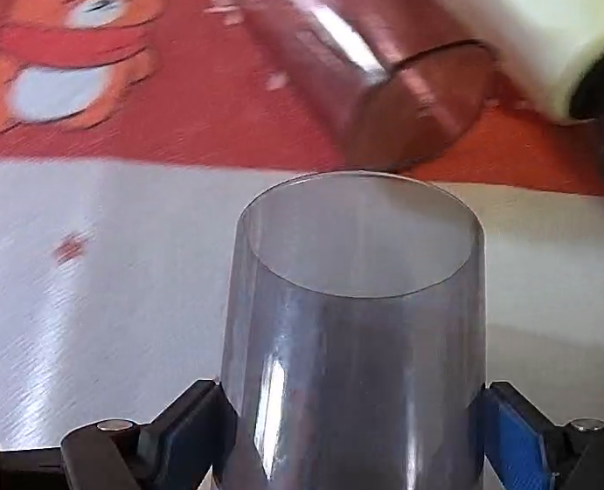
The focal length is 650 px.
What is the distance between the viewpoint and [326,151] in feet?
0.802

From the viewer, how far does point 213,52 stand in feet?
0.908

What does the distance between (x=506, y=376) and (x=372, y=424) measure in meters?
0.092

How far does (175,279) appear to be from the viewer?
0.213 metres

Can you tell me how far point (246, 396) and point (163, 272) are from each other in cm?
9.5

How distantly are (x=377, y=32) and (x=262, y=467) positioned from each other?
138 millimetres

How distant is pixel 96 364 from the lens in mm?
196

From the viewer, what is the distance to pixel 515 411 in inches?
4.58

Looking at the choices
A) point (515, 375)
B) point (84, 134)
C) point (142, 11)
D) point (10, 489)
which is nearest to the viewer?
point (10, 489)

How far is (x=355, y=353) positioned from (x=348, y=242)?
0.082ft

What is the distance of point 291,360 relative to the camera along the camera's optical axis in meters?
0.128

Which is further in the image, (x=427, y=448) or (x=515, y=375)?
(x=515, y=375)

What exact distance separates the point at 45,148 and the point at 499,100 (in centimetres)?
18.7

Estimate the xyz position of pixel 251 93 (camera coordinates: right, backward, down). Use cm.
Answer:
(-2.1, -26.2, -6.2)

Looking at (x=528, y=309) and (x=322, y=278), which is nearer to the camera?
(x=322, y=278)

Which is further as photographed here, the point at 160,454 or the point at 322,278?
the point at 322,278

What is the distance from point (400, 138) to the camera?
22.1cm

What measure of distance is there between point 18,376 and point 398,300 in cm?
13.0

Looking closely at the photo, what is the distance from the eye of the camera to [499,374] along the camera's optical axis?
0.644 feet

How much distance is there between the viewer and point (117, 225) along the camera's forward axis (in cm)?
22.5

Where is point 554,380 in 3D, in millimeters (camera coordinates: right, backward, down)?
(80, -195, 43)

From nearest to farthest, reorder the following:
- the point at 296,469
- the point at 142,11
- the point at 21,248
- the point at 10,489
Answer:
the point at 10,489, the point at 296,469, the point at 21,248, the point at 142,11

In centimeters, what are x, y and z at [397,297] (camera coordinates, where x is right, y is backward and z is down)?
(1.9, -13.1, 1.1)
